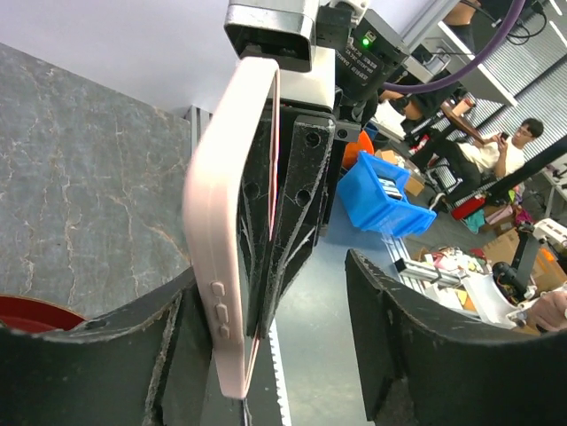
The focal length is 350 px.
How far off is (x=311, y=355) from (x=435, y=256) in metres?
2.06

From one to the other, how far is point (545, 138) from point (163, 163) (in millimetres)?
4585

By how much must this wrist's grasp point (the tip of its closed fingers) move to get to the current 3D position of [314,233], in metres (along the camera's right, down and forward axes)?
(0.019, -0.005, 0.085)

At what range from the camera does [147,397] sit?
0.228 ft

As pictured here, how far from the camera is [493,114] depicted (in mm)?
4083

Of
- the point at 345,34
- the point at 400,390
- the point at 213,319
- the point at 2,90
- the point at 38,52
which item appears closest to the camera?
the point at 400,390

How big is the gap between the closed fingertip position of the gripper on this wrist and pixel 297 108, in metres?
0.09

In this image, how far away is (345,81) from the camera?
24.1 centimetres

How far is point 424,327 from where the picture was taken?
0.239ft

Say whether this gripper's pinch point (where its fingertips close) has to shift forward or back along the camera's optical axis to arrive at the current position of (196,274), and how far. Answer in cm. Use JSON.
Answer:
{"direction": "back", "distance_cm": 5.7}

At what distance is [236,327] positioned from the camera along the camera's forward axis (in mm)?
113

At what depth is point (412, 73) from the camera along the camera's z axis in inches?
35.53

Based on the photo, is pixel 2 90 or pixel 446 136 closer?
pixel 2 90

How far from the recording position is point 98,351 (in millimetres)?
52

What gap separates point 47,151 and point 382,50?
1.467 feet

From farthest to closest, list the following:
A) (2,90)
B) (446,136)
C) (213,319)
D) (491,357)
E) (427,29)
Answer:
(446,136) → (427,29) → (2,90) → (213,319) → (491,357)

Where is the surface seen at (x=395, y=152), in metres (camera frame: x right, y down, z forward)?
(1.056, -0.611, 3.426)

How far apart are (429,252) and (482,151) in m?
1.58

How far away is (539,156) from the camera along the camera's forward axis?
360.0 centimetres

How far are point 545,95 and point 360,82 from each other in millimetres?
4748

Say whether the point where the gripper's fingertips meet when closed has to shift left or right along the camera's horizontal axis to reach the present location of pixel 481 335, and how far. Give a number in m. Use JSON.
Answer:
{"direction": "right", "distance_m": 0.037}

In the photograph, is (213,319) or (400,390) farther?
(213,319)

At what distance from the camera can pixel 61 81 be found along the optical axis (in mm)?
547

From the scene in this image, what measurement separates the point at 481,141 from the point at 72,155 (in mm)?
3664

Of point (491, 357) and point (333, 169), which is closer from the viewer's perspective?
point (491, 357)

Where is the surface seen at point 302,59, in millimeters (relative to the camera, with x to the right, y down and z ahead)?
(7, -76, 170)

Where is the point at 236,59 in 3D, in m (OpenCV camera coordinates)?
(-0.101, -0.296, 0.665)
